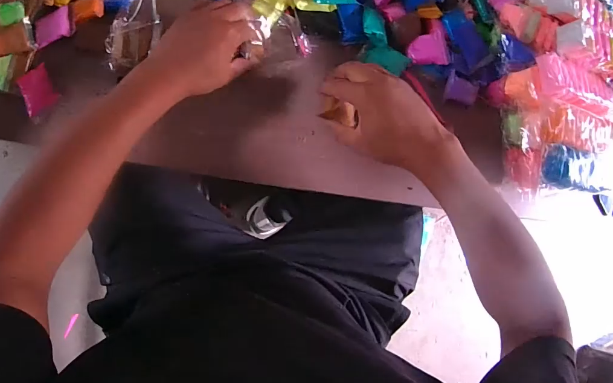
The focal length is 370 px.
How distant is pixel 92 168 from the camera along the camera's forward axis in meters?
0.310

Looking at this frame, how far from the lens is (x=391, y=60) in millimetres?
497

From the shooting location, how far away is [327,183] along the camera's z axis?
0.480m

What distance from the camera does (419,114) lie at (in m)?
0.360

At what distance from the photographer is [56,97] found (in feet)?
1.349

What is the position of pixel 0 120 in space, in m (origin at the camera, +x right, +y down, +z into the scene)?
(-0.418, -0.091, 0.377)

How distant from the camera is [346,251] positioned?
1.831 feet

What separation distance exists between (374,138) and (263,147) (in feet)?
0.503

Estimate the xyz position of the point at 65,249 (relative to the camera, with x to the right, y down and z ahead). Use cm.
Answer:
(-21.6, 5.8, 28.4)

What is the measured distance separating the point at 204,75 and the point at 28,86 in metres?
0.266

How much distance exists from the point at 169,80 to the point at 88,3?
22.0 centimetres

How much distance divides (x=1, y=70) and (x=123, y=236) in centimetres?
30.4

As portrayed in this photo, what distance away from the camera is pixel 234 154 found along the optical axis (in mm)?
463

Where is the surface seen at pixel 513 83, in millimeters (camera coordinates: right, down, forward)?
(314, -147, 472)

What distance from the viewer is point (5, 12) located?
1.093 feet

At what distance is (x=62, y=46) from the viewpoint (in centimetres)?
41.7
